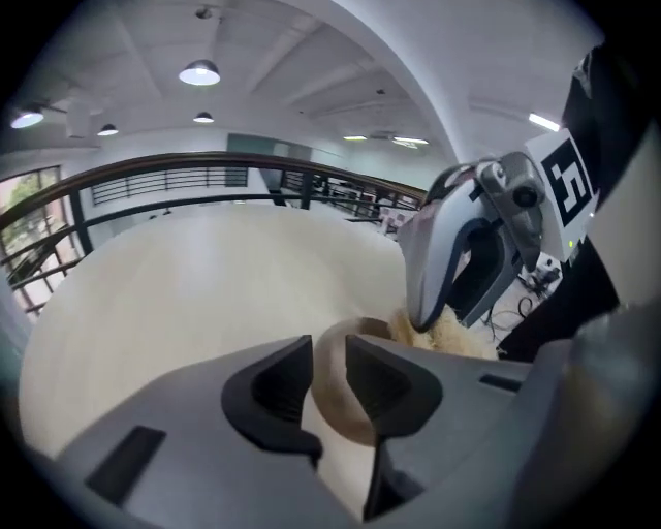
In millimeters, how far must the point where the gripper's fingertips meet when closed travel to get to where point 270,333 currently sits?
104

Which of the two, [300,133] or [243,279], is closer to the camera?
[243,279]

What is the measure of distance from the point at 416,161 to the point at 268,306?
679.6cm

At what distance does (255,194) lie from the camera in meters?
0.83

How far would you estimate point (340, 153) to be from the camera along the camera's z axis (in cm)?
631.3

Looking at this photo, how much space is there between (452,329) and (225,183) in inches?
259.01

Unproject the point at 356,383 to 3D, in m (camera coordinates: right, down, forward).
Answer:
(0.018, 0.079, 0.084)

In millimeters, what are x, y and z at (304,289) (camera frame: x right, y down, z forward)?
(-40, 46, 247)

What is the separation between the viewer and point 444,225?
0.282 feet

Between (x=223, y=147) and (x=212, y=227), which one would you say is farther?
(x=223, y=147)

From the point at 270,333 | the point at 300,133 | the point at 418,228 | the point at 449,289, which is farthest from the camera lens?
the point at 300,133

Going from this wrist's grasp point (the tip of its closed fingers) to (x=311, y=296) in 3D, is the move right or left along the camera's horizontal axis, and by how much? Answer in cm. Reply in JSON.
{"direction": "left", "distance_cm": 3.5}

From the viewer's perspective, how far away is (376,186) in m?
1.38

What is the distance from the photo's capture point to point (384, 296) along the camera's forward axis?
0.889 feet

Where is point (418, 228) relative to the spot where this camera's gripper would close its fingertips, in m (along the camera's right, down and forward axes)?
(0.062, -0.079, 0.001)

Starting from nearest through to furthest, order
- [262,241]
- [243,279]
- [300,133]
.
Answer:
1. [243,279]
2. [262,241]
3. [300,133]

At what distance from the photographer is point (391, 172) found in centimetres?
549.2

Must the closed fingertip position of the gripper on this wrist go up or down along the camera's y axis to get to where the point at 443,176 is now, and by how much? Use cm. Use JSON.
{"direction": "up", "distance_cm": 14.3}

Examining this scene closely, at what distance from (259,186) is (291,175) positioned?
164.7 centimetres

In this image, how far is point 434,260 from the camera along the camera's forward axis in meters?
0.09

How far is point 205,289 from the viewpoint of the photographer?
19.8 centimetres

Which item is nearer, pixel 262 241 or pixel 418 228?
pixel 418 228

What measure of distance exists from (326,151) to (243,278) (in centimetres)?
768.1

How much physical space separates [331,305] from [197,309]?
189 mm

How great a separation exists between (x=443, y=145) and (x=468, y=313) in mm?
3762

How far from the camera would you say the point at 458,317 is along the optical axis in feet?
0.31

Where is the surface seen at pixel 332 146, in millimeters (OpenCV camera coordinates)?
(141, -5171, 6039)
